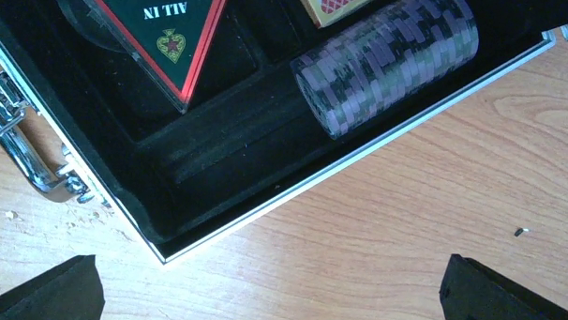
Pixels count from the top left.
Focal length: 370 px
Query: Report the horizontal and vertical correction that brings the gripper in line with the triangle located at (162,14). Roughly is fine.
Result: left 49 mm, then up 54 mm
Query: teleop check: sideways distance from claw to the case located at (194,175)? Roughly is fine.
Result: left 41 mm
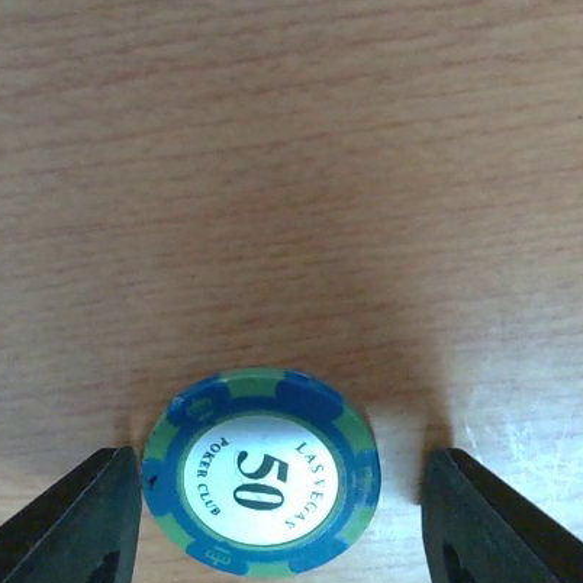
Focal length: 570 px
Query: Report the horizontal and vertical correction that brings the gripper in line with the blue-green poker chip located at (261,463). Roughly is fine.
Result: left 3 mm, then up 6 mm
